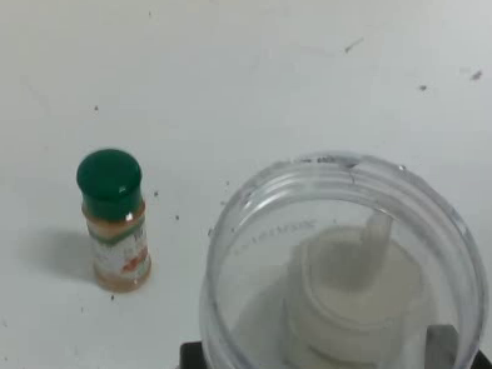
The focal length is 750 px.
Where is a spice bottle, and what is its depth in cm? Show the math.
Pixel: (108, 173)
Opposite edges: (88, 223), (144, 217)
Size in the image = sqrt((144 - 88)^2 + (223 - 217)^2) = 56 px
Actual size ≈ 3.3 cm
Distance = focal length * actual size / size in the image = 750 * 3.3 / 56 = 44.2 cm
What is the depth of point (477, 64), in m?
0.620
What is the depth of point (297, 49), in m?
0.628
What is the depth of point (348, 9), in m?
0.656
